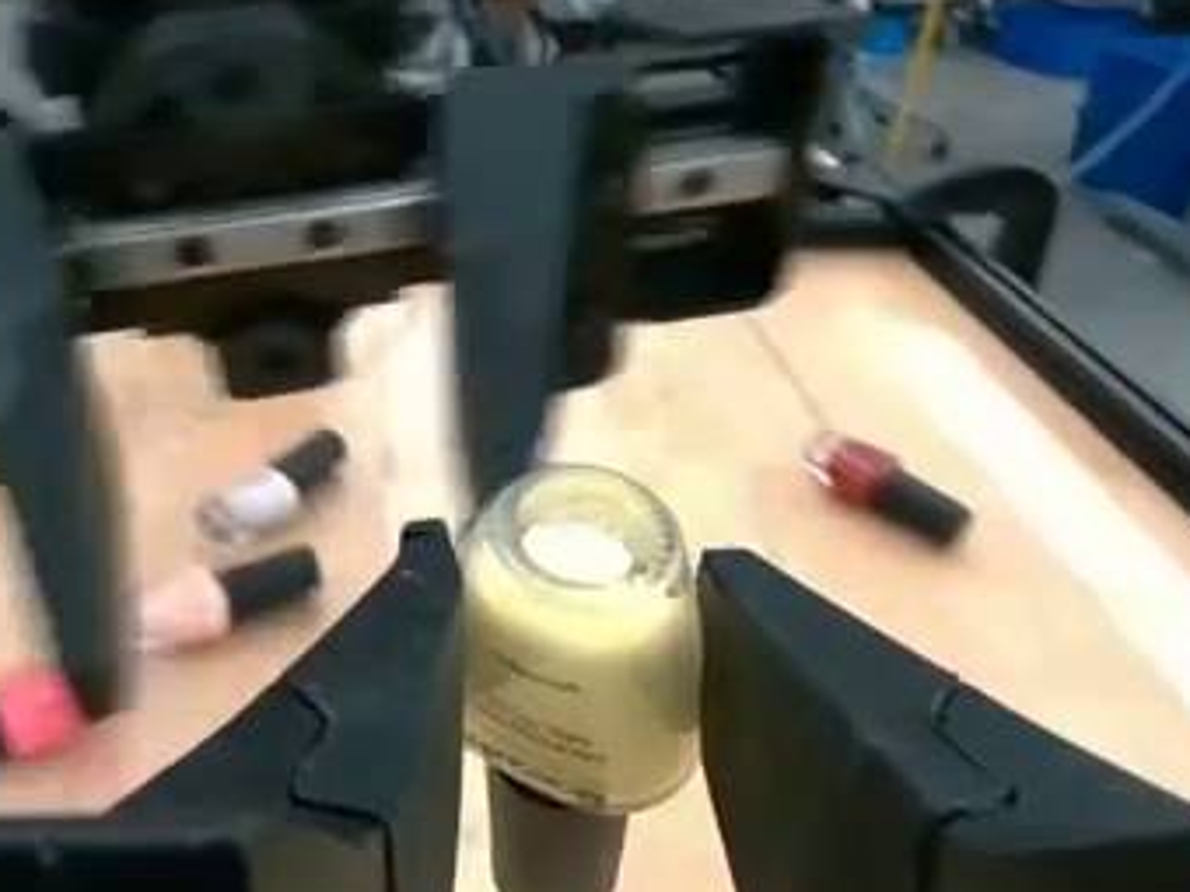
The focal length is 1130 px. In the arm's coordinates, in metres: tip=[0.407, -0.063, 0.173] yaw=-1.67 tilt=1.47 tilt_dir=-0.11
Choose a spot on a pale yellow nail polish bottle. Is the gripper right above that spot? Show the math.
Pale yellow nail polish bottle: at (565, 599)
Going straight down, the gripper lands at: (569, 587)
Error right in the picture ≈ -0.002 m
Error up in the picture ≈ -0.014 m
Picture right, in the arm's axes = (cos(yaw), sin(yaw)) = (cos(-1.67), sin(-1.67)) = (-0.099, -0.995)
Picture up, in the arm's axes = (-sin(yaw), cos(yaw)) = (0.995, -0.099)
Move = error right × picture right + error up × picture up = -0.002 × (-0.099, -0.995) + (-0.014) × (0.995, -0.099) = (-0.014, 0.003) m
Goal = tip + move = (0.407, -0.063) + (-0.014, 0.003) = (0.393, -0.060) m
Length of the move = √((-0.014)² + 0.003²) = 0.014 m
Lined up (within 0.02 m)? 0.014 < 0.02, so yes
